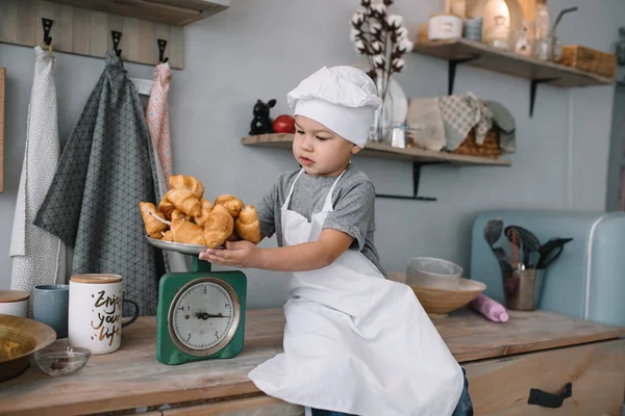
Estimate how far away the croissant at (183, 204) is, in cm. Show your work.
Endpoints: (166, 192), (200, 210)
Real size ≈ 7.9 cm
Size in the image = √((200 - 166)² + (210 - 192)²) = 38 px
Focal length ≈ 600 px
Depth = focal length × real size / size in the image = 600 × 7.9 / 38 = 124.7 cm
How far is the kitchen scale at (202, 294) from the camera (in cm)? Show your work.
Endpoints: (185, 244), (185, 363)
Real size ≈ 25.6 cm
Size in the image = 363 - 244 = 119 px
Depth = focal length × real size / size in the image = 600 × 25.6 / 119 = 129.1 cm
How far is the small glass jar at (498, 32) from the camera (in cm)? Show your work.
Endpoints: (498, 15), (499, 48)
Real size ≈ 13.8 cm
Size in the image = √((499 - 498)² + (48 - 15)²) = 33 px
Depth = focal length × real size / size in the image = 600 × 13.8 / 33 = 250.9 cm
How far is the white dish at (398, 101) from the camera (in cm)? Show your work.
Endpoints: (393, 78), (398, 125)
Real size ≈ 17.4 cm
Size in the image = √((398 - 393)² + (125 - 78)²) = 47 px
Depth = focal length × real size / size in the image = 600 × 17.4 / 47 = 222.1 cm
